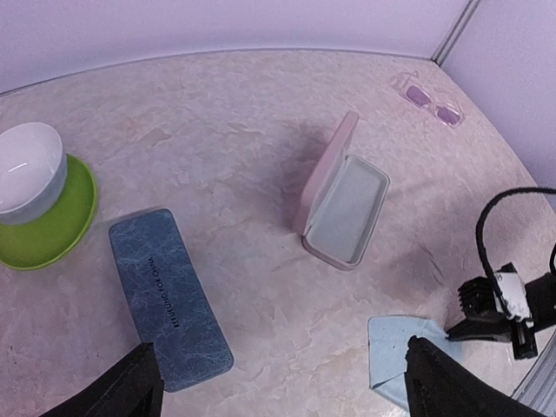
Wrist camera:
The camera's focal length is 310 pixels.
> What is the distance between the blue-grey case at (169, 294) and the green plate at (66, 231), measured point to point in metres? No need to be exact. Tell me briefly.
roughly 0.14 m
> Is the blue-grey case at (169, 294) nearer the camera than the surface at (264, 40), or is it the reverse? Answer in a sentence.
The blue-grey case at (169, 294) is the nearer one.
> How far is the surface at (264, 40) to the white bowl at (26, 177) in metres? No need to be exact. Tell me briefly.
Somewhere around 0.49 m.
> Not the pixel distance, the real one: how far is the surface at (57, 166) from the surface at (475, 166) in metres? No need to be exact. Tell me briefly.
Somewhere around 0.65 m.
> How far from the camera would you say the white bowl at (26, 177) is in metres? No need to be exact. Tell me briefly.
0.27 m from the camera.
